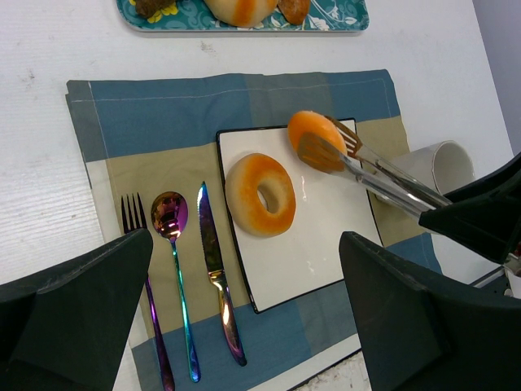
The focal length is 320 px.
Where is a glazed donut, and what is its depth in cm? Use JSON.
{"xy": [257, 171], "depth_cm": 35.1}
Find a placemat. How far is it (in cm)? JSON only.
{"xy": [145, 133], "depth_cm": 34.9}
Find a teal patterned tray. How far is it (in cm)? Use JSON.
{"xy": [187, 15], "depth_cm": 38.5}
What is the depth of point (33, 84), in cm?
31.2
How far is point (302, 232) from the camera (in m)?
0.412
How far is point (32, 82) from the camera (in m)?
0.312
